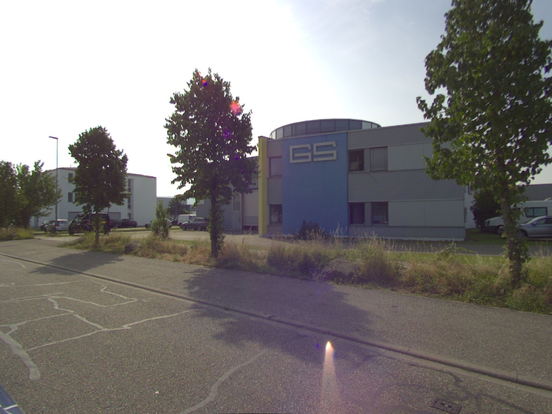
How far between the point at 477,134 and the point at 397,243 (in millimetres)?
13571

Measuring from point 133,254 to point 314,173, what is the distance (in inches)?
541

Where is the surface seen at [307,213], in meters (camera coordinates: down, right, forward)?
(0.39, 2.10, 23.42)

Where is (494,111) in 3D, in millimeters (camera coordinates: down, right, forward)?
(-1632, 3844, 6314)

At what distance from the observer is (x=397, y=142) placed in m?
21.4

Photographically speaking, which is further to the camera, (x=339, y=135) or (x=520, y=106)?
(x=339, y=135)

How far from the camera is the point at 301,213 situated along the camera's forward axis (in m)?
23.6

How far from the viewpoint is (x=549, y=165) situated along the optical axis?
235 inches

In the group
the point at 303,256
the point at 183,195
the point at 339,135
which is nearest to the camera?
the point at 303,256

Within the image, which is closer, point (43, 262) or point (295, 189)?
point (43, 262)

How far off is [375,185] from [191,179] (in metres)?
14.2

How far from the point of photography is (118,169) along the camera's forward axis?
16283 millimetres

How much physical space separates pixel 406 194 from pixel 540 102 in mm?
16052

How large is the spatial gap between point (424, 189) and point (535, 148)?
1523 cm

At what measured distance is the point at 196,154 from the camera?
10425mm

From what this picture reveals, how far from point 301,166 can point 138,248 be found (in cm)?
1338

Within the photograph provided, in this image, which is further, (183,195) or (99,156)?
(99,156)

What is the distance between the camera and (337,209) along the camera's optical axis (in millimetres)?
22645

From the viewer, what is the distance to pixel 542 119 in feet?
19.3

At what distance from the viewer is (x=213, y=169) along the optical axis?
33.5 ft

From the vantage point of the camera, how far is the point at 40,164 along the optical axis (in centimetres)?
3461

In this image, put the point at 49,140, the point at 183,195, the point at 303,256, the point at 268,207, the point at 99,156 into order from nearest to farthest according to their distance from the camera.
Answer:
the point at 303,256 → the point at 183,195 → the point at 99,156 → the point at 268,207 → the point at 49,140

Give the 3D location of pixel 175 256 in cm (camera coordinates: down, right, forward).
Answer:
(180, -379, 1271)
